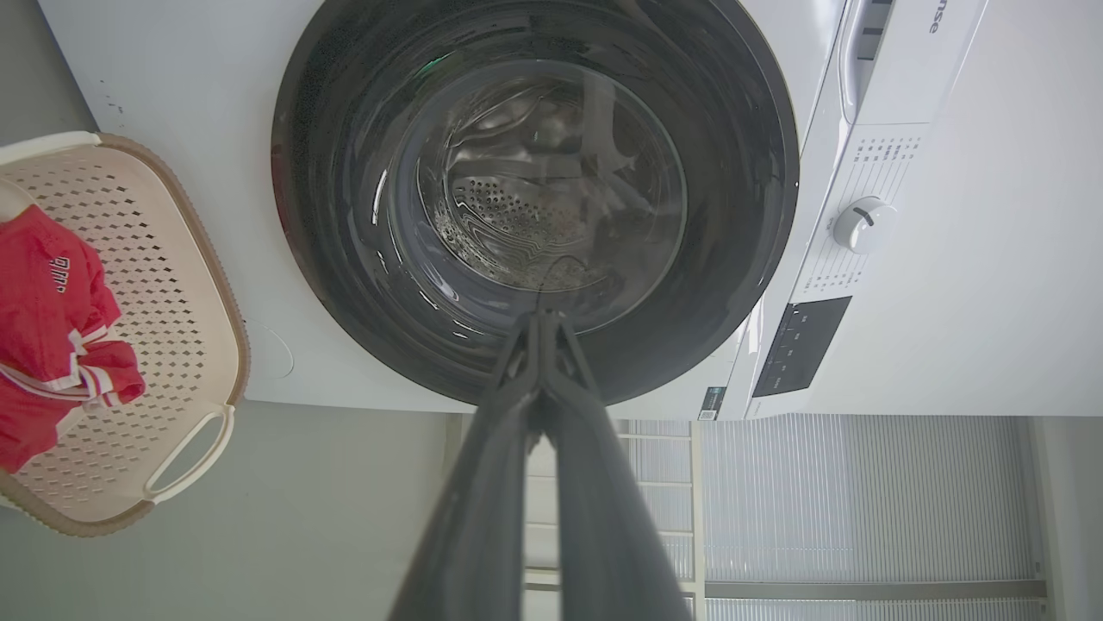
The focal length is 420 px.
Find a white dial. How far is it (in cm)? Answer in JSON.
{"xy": [863, 225], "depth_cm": 42.9}
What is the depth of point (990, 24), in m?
0.339
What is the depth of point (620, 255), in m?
0.486
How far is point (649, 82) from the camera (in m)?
0.359
